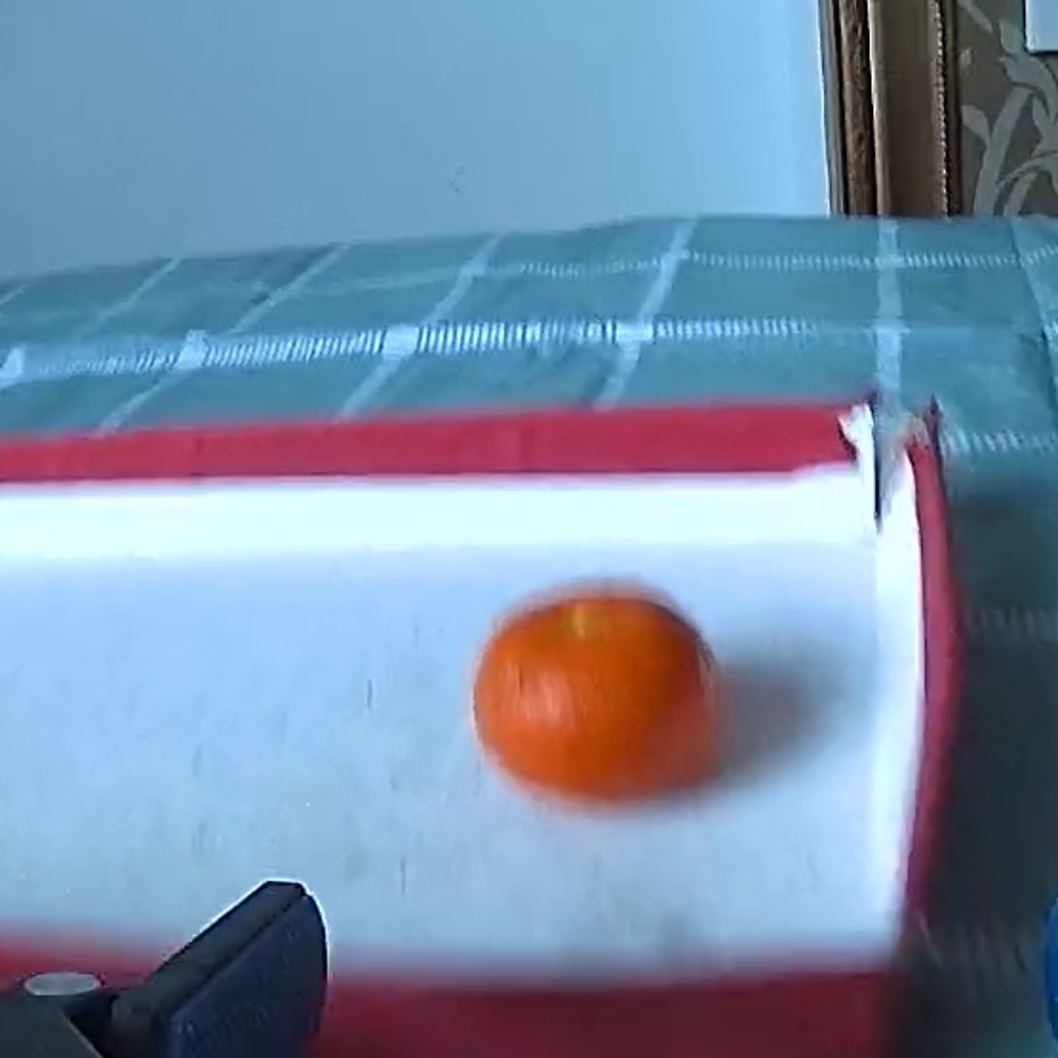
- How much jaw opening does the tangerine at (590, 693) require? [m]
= 0.044
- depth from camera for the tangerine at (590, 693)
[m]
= 0.241
